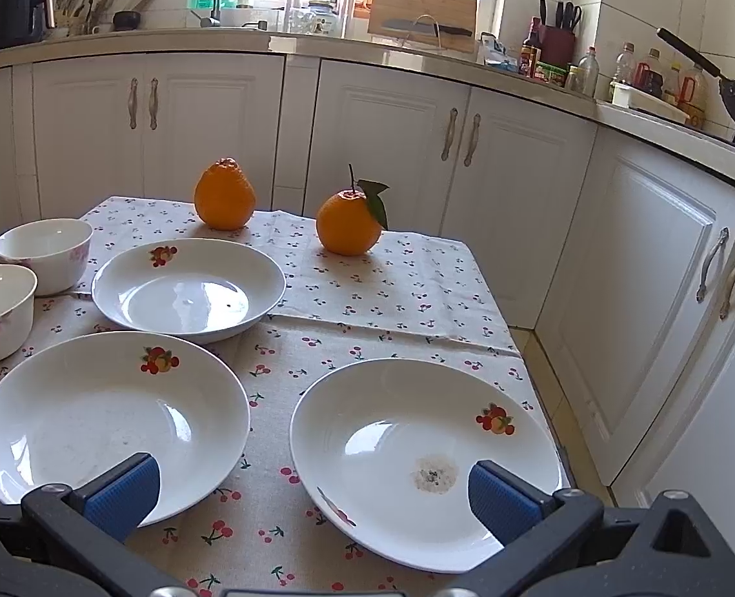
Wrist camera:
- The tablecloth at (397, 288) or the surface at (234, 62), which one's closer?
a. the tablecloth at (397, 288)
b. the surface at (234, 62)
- a.
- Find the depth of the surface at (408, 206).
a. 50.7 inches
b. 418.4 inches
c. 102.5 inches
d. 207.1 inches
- a.
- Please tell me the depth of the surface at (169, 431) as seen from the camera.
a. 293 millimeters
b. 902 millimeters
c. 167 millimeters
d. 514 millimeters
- a.
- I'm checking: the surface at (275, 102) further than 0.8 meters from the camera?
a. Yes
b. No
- a.
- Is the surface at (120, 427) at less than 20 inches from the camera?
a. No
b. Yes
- b.
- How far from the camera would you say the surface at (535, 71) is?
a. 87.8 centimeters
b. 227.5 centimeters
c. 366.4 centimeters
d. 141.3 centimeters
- d.
